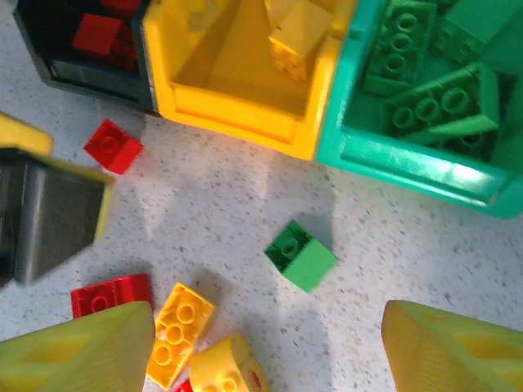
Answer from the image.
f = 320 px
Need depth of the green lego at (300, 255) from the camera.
19.8 cm
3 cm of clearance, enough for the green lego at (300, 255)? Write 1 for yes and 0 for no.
0
